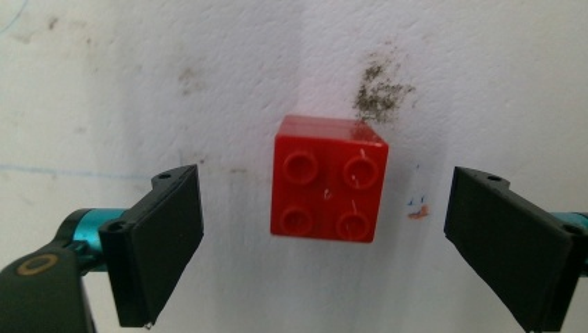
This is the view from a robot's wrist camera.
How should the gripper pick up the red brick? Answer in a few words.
Close both jaws evenly on its sides.
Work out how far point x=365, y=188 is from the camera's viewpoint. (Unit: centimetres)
8.6 cm
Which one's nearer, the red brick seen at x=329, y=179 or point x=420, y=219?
the red brick seen at x=329, y=179
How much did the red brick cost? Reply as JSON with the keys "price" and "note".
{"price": null, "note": "The price can't be told from the photo."}
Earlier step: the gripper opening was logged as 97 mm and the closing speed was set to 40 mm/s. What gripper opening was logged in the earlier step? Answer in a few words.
97 mm
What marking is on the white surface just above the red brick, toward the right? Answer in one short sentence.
There is a dark, speckled smudge there.
